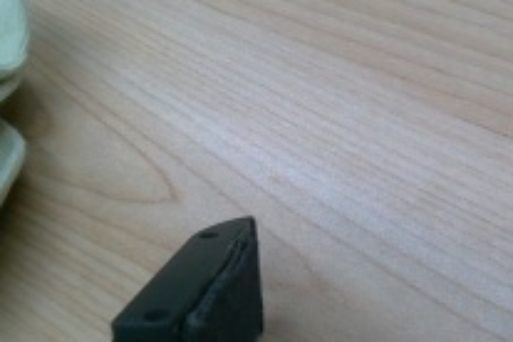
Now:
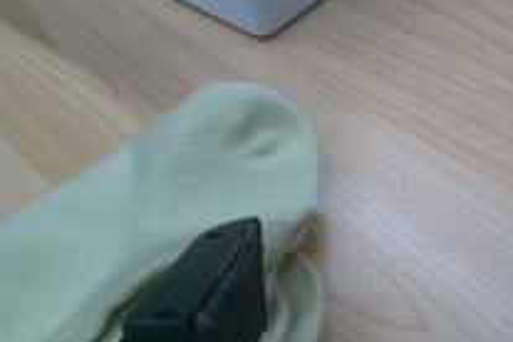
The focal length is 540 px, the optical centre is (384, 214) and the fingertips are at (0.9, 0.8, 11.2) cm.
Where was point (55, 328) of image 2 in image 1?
out of view
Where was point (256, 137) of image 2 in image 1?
out of view
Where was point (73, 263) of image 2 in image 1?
out of view
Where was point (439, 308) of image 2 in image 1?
[194, 175]
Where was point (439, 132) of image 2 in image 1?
out of view
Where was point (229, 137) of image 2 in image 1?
out of view
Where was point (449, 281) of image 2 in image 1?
[209, 144]
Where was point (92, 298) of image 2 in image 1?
out of view
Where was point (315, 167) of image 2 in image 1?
[22, 24]
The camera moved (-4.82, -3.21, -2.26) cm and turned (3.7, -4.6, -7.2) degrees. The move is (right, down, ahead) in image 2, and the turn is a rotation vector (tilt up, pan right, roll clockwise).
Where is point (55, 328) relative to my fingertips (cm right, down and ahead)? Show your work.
Same point in image 1: out of view, so can't triangulate
Depth by eye ~ 11.6 cm
Right of the camera = (x - centre x) * depth / focal length = (55 - 384) * 11.6 / 540 = -7.1 cm
Down from the camera = (y - centre y) * depth / focal length = (328 - 214) * 11.6 / 540 = 2.4 cm
Offset = (right, down, depth) - fingertips = (-7.1, 2.4, 11.6) - (0.9, 0.8, 11.2) = (-8.0, 1.6, 0.4) cm
Between the fingers? no
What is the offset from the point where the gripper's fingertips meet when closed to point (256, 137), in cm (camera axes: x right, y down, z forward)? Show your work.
Same point in image 1: out of view, so can't triangulate
Depth by eye ~ 15.6 cm
Right of the camera = (x - centre x) * depth / focal length = (256 - 384) * 15.6 / 540 = -3.7 cm
Down from the camera = (y - centre y) * depth / focal length = (137 - 214) * 15.6 / 540 = -2.2 cm
Offset = (right, down, depth) - fingertips = (-3.7, -2.2, 15.6) - (0.9, 0.8, 11.2) = (-4.6, -3.0, 4.4) cm
Between the fingers? no
